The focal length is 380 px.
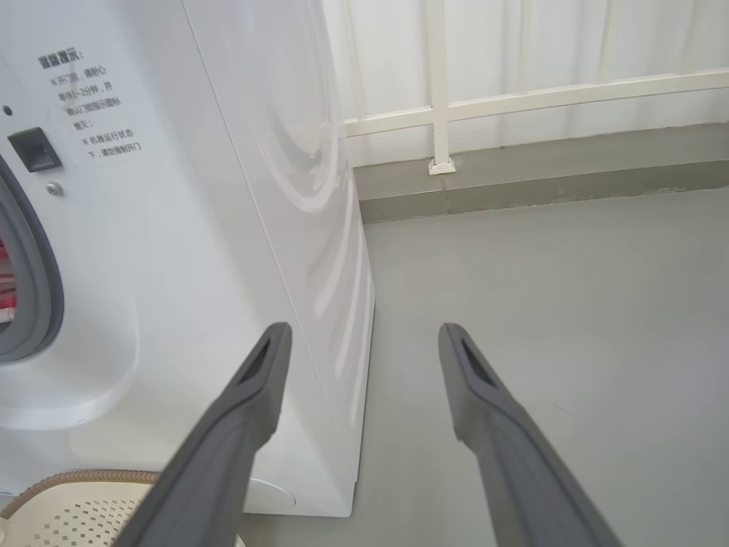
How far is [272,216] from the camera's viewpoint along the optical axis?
0.269 m

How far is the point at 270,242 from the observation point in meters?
0.263

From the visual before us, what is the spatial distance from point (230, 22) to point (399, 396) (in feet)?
1.694

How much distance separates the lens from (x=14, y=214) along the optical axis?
0.222 metres

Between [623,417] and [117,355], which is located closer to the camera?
[117,355]

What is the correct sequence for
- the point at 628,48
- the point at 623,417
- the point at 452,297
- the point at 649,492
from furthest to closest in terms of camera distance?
the point at 628,48 > the point at 452,297 > the point at 623,417 > the point at 649,492

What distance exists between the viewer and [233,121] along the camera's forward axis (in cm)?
22.0

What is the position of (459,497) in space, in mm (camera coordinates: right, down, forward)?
(116, 272, 448)

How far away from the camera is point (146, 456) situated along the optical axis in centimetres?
37.5

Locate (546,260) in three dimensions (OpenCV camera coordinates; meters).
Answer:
(0.375, -0.025, 0.771)

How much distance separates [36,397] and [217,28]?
39.6 centimetres

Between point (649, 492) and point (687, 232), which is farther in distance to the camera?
point (687, 232)

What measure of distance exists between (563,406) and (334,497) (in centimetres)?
33.8

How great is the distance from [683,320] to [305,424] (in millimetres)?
630

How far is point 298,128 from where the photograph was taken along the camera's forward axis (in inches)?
13.31

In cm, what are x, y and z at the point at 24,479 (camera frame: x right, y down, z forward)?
(-44.9, 27.2, 45.7)

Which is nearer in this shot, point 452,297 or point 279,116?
point 279,116

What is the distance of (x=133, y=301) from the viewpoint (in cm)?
23.7

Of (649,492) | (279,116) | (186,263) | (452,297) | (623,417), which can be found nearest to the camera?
(186,263)

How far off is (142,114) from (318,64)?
12.37 inches

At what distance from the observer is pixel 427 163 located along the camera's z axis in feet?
3.555

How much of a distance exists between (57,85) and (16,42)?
2.2cm

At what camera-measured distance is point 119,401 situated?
1.022 feet
